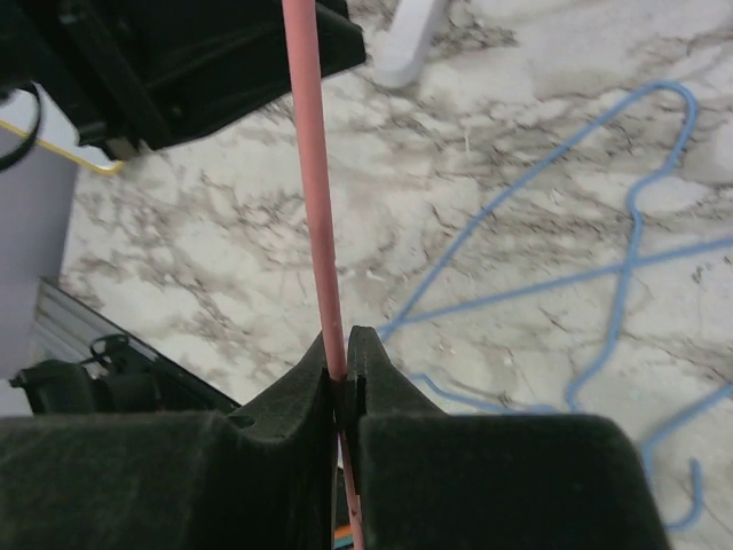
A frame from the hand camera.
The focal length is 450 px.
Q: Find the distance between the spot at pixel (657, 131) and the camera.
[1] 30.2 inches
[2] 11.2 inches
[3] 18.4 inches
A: 2
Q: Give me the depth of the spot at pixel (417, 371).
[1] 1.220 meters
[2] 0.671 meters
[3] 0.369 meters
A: 3
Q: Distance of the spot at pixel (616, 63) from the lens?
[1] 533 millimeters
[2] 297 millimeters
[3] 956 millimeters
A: 2
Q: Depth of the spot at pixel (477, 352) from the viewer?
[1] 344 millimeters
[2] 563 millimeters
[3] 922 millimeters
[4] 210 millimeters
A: 1
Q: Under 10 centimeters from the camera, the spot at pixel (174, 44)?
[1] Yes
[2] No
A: 2
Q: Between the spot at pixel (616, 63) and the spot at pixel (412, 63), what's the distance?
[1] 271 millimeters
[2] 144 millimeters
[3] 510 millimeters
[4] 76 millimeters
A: 2
